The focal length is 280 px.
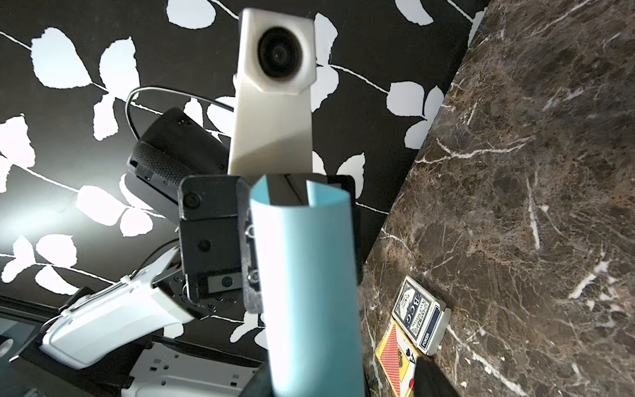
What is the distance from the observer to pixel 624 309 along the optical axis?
0.592 feet

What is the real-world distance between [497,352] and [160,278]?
336mm

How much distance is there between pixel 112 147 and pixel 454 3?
2.524ft

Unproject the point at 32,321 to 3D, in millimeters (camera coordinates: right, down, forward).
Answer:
(-640, 260, 683)

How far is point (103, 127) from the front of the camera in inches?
24.33

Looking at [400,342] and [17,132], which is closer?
[400,342]

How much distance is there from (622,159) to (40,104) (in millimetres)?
892

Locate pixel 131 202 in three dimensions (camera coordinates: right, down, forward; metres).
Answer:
(-0.407, 0.010, 0.659)

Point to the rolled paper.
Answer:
(307, 266)

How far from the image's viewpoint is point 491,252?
31.5 centimetres

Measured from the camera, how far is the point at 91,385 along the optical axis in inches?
13.22

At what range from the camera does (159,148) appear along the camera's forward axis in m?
0.209

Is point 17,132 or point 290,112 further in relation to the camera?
point 17,132

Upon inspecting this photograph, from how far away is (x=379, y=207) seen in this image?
688 millimetres

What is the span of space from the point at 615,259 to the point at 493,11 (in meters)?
0.499

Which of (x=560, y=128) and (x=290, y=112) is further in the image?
(x=560, y=128)

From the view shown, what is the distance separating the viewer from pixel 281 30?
12.9 cm

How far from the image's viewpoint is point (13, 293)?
0.695 meters
